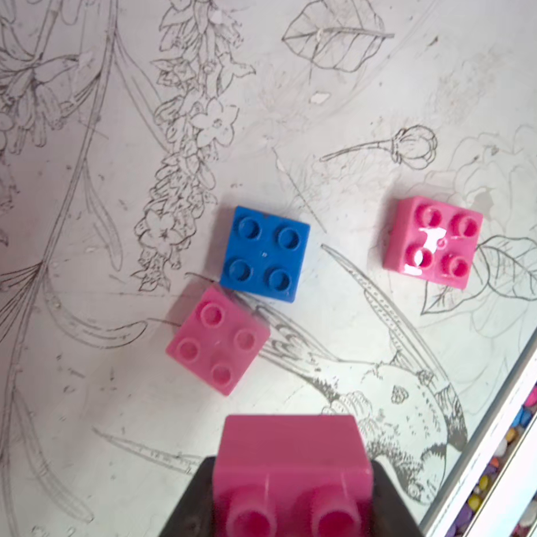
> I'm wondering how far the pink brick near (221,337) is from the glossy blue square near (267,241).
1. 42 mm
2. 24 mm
1
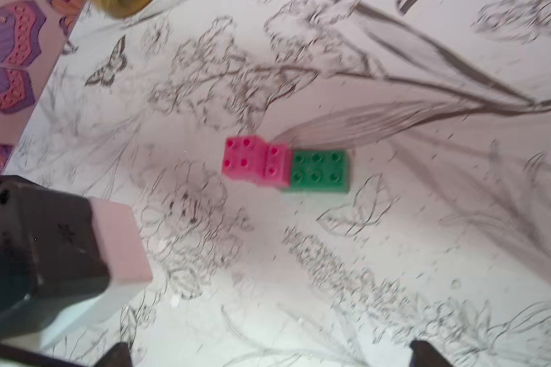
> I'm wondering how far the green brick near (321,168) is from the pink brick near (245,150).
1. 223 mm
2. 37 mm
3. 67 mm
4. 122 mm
3
